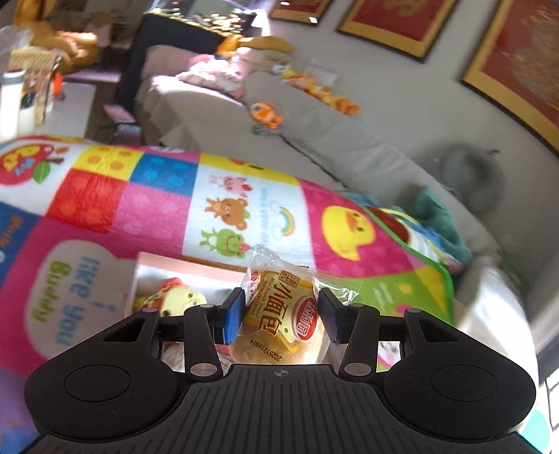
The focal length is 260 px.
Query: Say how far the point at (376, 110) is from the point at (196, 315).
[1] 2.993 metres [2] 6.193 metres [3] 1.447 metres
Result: 3
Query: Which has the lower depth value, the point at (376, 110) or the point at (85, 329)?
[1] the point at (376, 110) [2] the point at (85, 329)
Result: 2
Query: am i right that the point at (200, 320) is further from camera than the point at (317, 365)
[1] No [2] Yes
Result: 2
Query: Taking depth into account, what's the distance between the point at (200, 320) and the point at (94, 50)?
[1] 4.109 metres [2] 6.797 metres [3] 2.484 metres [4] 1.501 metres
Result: 3
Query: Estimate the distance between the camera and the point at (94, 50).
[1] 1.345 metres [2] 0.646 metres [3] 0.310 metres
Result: 1
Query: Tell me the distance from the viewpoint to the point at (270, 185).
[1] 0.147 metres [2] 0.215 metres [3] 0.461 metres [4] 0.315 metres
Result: 3
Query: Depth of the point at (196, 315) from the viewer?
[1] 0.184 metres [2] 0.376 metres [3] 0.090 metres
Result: 3
